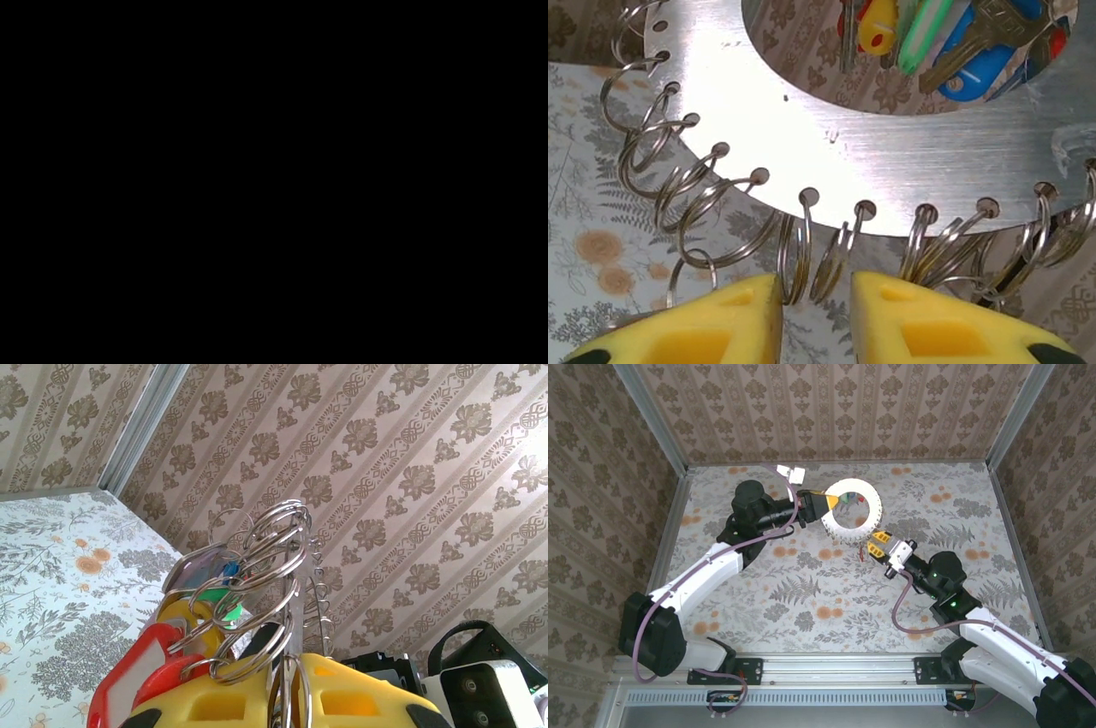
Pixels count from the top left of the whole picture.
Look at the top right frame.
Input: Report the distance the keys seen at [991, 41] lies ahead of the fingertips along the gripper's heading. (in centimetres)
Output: Approximately 8.4 centimetres.
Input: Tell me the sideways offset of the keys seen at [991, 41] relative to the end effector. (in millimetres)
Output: 59 millimetres right, approximately.
